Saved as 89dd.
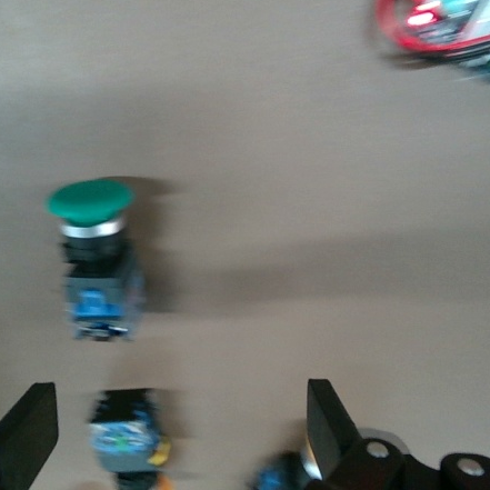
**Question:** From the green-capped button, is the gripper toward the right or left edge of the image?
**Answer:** right

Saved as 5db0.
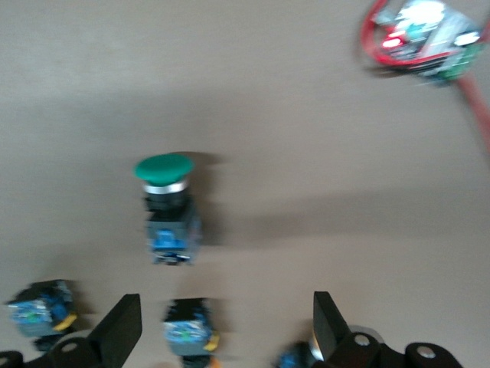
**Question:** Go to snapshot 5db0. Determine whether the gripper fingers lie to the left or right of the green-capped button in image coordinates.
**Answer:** right

